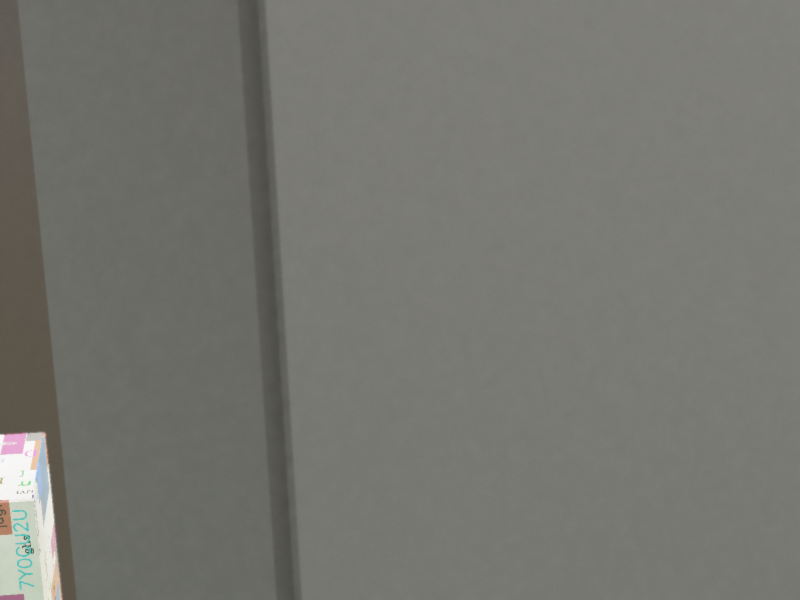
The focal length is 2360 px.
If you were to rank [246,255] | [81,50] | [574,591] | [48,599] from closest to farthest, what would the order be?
[246,255], [574,591], [81,50], [48,599]

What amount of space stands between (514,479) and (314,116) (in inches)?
3.29

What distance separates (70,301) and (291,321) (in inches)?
8.06

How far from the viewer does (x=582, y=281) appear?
17.14 inches

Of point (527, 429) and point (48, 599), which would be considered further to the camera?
point (48, 599)

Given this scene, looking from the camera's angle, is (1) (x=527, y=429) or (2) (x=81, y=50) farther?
(2) (x=81, y=50)

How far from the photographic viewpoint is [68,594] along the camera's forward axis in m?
2.87

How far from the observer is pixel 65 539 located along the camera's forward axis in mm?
2845

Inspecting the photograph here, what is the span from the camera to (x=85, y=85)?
546 mm

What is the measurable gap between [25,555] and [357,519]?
0.51 meters

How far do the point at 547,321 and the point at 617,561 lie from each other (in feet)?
0.18

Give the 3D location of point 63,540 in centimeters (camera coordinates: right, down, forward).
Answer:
(-40.6, 29.0, 284.5)

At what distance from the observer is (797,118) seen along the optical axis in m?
0.44

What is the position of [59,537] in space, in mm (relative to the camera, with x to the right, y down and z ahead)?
(-410, 286, 2843)

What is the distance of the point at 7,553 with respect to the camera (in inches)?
36.13

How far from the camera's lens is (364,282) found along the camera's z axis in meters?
0.42

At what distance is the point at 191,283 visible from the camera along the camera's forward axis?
470 millimetres

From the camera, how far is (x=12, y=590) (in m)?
0.92

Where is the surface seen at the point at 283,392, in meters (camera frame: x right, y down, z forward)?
(-0.021, 0.017, 0.427)

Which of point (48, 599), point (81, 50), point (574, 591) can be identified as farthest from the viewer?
point (48, 599)

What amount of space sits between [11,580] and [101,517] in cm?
31.7

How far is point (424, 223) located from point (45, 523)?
559mm
